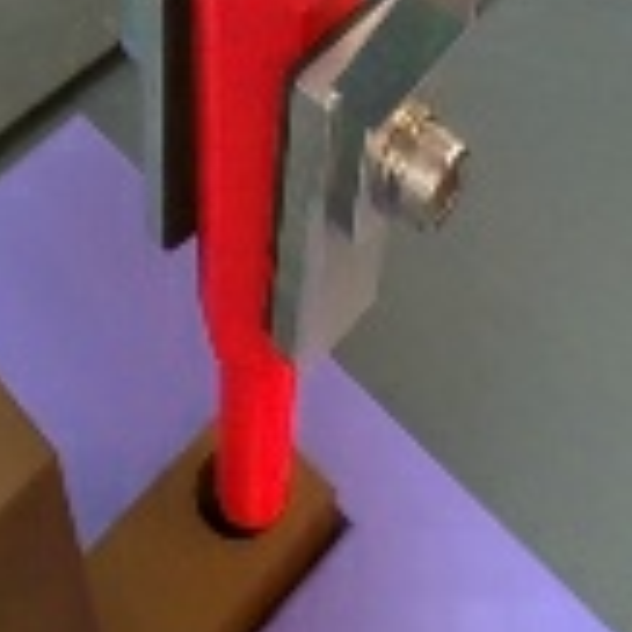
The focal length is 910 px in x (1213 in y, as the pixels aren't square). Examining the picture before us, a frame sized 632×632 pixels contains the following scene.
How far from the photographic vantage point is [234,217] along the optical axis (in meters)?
0.141

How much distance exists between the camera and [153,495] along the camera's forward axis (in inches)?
7.66

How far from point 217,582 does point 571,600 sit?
0.075 metres

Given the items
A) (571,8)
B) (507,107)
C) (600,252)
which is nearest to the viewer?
(600,252)

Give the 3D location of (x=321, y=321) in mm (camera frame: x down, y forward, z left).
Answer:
(1, 141, -1)

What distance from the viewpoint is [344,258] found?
0.139 metres

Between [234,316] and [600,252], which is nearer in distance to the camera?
[234,316]

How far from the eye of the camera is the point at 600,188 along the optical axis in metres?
0.344

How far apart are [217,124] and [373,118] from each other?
0.086 ft

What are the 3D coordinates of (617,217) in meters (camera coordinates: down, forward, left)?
(-0.025, 0.336, -0.104)

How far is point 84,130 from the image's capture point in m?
0.270

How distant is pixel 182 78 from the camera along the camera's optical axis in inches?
5.52

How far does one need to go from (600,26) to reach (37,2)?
225 mm

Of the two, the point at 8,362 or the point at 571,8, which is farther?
the point at 571,8

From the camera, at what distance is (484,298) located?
0.314 metres

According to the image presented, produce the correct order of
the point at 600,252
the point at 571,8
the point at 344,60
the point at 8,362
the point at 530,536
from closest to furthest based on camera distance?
the point at 344,60 → the point at 8,362 → the point at 530,536 → the point at 600,252 → the point at 571,8

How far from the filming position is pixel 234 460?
18.5 cm

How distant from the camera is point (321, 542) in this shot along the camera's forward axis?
20.2cm

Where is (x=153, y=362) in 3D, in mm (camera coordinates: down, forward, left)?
(9, 226, 41)

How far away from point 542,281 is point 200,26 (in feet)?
0.692

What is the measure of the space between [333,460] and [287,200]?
93mm

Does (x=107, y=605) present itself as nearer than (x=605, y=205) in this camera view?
Yes
